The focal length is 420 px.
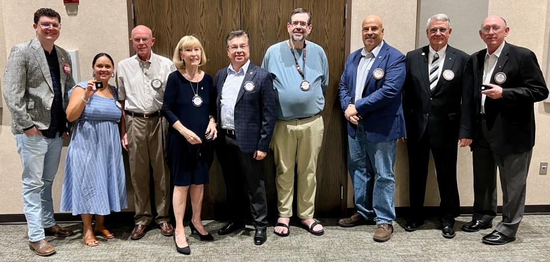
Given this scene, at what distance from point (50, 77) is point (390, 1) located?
2.71m

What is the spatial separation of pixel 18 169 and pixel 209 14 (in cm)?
209

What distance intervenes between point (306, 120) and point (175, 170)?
3.47 ft

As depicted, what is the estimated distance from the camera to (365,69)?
3283 millimetres

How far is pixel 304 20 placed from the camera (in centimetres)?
316

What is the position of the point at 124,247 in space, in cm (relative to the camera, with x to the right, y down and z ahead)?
(-113, 87, 318)

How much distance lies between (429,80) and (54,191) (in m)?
3.26

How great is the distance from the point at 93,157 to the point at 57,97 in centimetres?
51

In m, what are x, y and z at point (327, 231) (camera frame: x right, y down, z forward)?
(0.43, 0.83, 3.49)

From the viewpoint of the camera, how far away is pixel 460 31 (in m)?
3.58

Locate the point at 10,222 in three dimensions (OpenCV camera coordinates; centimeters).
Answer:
(-229, 79, 367)

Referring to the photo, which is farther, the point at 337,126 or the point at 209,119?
the point at 337,126

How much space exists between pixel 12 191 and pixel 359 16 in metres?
3.30

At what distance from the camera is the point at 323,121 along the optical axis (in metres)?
3.57

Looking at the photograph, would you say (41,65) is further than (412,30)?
No

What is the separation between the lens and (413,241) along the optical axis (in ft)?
10.7

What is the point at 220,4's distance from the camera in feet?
11.5

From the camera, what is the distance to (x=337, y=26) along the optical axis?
3561 mm

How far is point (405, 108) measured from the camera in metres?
3.40

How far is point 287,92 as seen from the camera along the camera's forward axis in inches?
126
